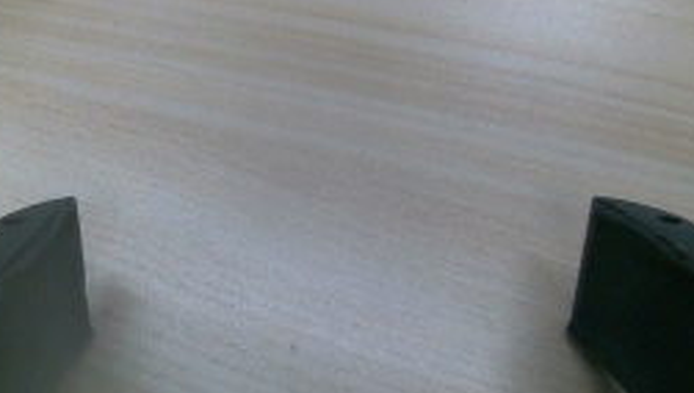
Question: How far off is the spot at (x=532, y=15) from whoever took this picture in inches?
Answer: 5.5

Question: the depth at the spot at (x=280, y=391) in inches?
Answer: 3.7

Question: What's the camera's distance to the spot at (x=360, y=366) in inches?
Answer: 3.8

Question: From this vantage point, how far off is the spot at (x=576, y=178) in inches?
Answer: 4.7

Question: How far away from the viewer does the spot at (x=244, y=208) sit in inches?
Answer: 4.3

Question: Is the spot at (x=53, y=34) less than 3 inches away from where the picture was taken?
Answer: No

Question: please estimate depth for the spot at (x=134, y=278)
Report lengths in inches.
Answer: 4.0

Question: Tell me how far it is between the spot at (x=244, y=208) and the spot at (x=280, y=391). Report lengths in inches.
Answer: 1.3

